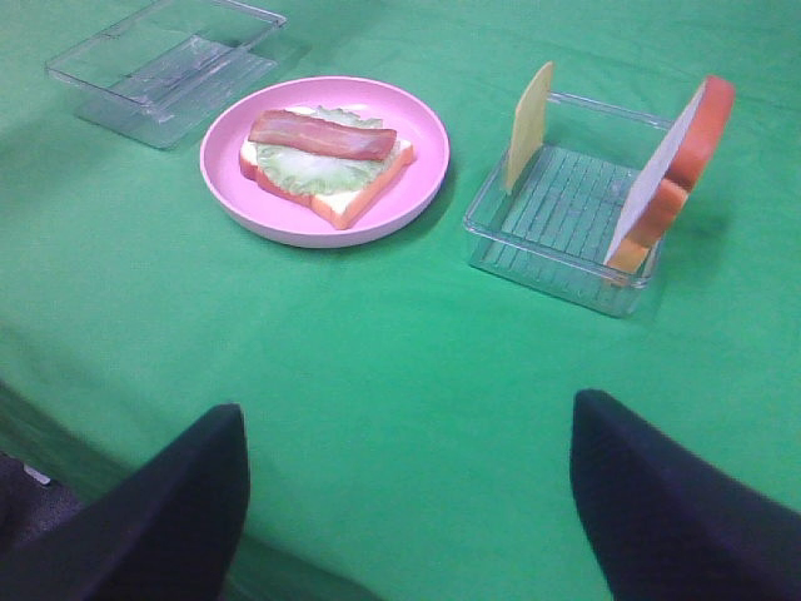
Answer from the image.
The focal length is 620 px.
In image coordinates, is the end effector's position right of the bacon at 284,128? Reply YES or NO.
YES

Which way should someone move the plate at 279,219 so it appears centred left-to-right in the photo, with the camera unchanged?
right

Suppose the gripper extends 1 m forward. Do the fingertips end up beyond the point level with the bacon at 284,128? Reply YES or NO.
YES

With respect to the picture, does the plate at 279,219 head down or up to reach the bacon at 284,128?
up

